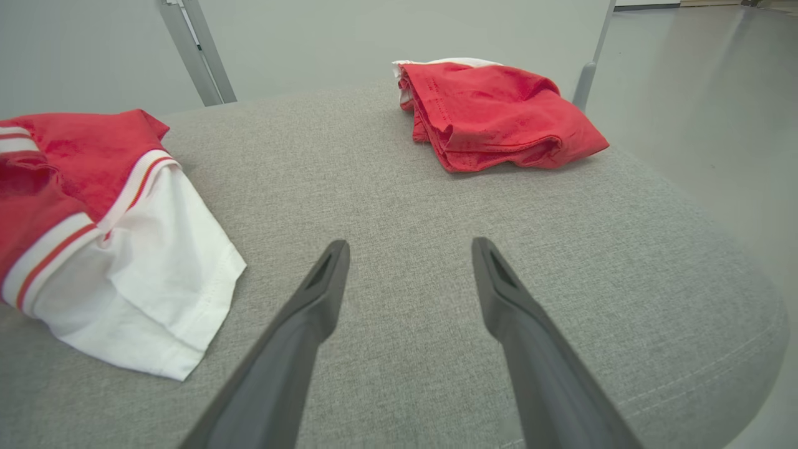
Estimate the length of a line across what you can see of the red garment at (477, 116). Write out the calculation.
Physical span: about 14.6 cm
Edges: (415, 117), (583, 115)
Apparent span = sqrt((583 - 415)^2 + (117 - 115)^2) = 168 px
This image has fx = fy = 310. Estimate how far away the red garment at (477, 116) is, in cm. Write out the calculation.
Distance = focal length * physical span / apparent span = 310 * 14.6 / 168 = 26.9 cm
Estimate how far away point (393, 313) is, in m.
0.18
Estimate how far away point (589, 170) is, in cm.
26.3
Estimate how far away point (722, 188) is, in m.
0.81
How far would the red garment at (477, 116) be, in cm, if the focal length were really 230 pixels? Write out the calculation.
Distance = focal length * physical span / apparent span = 230 * 14.6 / 168 = 20.0 cm
